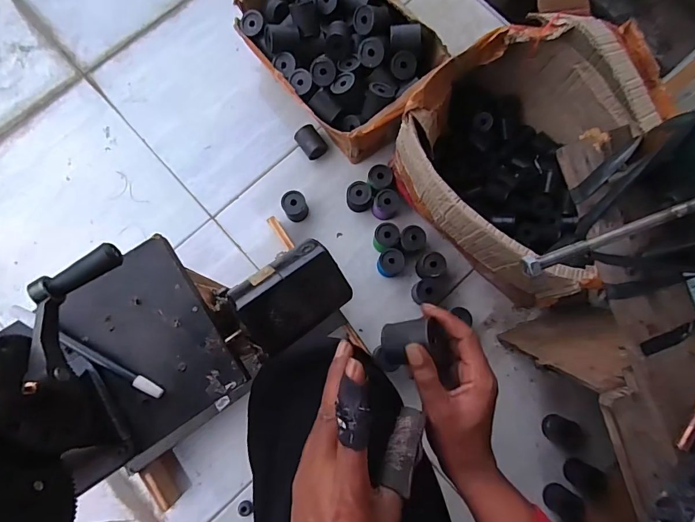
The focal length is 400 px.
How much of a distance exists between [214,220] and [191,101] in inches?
9.92

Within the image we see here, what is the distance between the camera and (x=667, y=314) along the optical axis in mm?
378

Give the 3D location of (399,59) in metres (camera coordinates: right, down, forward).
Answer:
(0.087, -0.338, 0.678)

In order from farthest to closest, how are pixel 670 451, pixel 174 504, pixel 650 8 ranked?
pixel 650 8 > pixel 174 504 > pixel 670 451

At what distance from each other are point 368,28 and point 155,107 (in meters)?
0.44

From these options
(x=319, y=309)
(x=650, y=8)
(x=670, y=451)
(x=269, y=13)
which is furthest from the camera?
(x=650, y=8)

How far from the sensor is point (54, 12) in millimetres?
827

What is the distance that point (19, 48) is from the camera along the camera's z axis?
81.6cm

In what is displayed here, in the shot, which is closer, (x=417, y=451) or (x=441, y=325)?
(x=417, y=451)

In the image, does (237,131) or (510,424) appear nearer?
(510,424)

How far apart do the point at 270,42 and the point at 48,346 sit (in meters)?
0.62

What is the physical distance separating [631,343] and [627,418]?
0.08m

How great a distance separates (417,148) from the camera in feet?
1.80

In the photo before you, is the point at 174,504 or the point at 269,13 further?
the point at 269,13

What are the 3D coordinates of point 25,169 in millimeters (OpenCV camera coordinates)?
(-616, -175, 773)

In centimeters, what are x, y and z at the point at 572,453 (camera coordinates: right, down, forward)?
(37.3, 31.9, 66.9)

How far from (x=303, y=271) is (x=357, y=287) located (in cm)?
41.6

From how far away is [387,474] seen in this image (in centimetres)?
33.8

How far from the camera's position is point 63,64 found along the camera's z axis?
0.81 m

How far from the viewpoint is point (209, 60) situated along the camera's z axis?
2.666ft

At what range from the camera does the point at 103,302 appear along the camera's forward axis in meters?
0.34

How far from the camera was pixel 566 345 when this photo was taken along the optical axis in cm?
57.1

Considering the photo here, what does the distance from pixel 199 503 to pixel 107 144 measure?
67.1 cm
